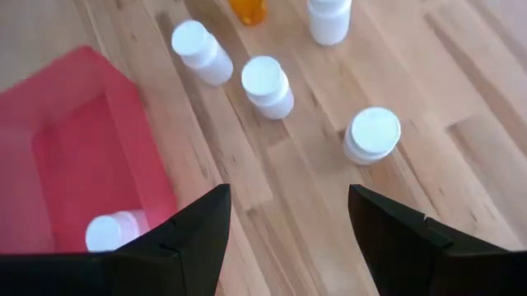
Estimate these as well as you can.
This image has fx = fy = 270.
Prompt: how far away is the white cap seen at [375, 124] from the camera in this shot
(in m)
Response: The depth is 0.200 m.

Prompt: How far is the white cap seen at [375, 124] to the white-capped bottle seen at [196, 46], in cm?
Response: Straight line: 17.2 cm.

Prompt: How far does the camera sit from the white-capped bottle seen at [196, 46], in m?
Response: Somewhere near 0.247 m.

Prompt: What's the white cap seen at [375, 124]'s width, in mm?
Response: Just about 35 mm.

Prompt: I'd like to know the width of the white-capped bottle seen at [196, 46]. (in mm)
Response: 39 mm wide.

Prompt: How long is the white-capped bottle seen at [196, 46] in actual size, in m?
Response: About 0.076 m, I think.

